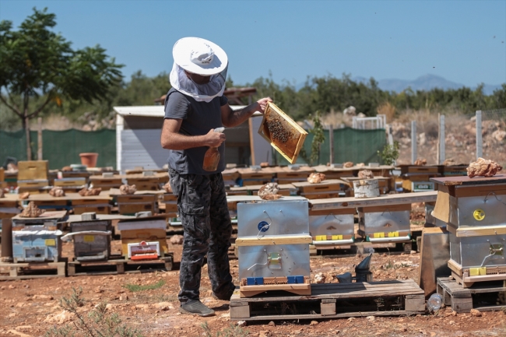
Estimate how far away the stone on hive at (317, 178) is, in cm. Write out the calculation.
Opposite edges: (307, 178), (324, 178)
Physical size ≈ 29.2 cm
Apparent size = 324 - 307 = 17 px
Focal length ≈ 610 px
Distance from the camera = focal length × physical size / apparent size = 610 × 29.2 / 17 = 1047.8 cm
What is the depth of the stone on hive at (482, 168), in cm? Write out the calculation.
Opposite edges: (466, 169), (502, 167)
Physical size ≈ 29.4 cm
Apparent size = √((502 - 466)² + (169 - 167)²) = 36 px
Distance from the camera = focal length × physical size / apparent size = 610 × 29.4 / 36 = 498.2 cm
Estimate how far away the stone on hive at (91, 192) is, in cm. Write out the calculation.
Opposite edges: (78, 192), (100, 191)
Physical size ≈ 38.9 cm
Apparent size = √((100 - 78)² + (192 - 191)²) = 22 px
Distance from the camera = focal length × physical size / apparent size = 610 × 38.9 / 22 = 1078.6 cm
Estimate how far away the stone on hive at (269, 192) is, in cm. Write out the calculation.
Opposite edges: (258, 195), (281, 195)
Physical size ≈ 26.0 cm
Apparent size = 281 - 258 = 23 px
Distance from the camera = focal length × physical size / apparent size = 610 × 26.0 / 23 = 689.6 cm
